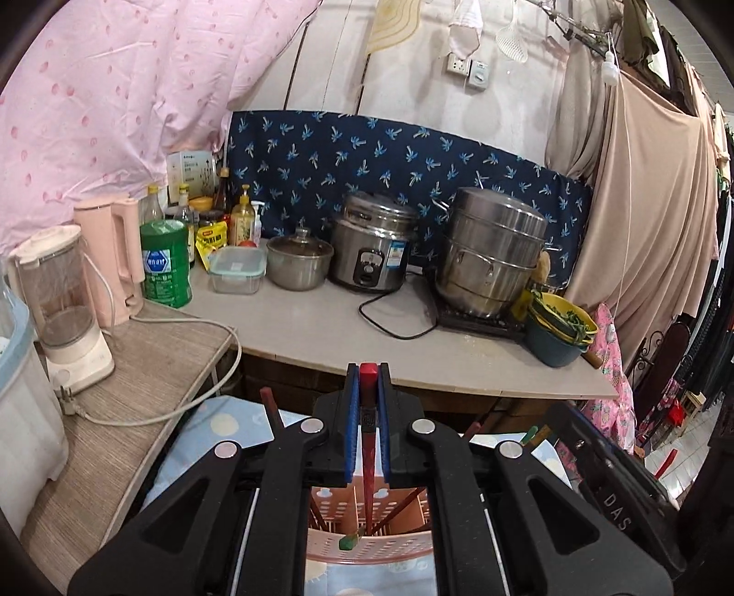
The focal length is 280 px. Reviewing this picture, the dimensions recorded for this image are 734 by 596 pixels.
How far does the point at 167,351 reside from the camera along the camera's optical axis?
0.392m

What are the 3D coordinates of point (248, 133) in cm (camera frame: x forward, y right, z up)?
(85.1, -44.4, 60.9)

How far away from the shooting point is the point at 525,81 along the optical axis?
0.780 m

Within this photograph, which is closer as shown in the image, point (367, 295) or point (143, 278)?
point (143, 278)

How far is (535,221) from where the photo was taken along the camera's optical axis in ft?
1.967

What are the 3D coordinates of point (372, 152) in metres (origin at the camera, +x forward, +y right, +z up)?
(0.871, 0.016, 0.490)

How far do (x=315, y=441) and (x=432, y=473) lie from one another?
0.110ft

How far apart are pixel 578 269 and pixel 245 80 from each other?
1426mm

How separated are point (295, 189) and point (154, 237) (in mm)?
622

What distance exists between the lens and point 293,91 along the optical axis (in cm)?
85.9

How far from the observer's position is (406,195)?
3.066ft

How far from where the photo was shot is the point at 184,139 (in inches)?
26.00

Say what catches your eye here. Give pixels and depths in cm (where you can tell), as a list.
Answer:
- pink kettle (115,262)
- pink perforated utensil basket (367,548)
- red chopstick (368,440): 11.6 cm
- rice cooker (372,250): 73.6 cm
- counter (321,330): 60.8 cm
- small lidded pot (298,257): 69.8 cm

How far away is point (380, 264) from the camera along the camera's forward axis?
75.4cm

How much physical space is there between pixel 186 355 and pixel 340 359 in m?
0.291

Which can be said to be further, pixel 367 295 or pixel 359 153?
pixel 359 153

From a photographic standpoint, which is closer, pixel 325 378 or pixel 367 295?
pixel 325 378

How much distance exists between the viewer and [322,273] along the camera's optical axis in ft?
2.540
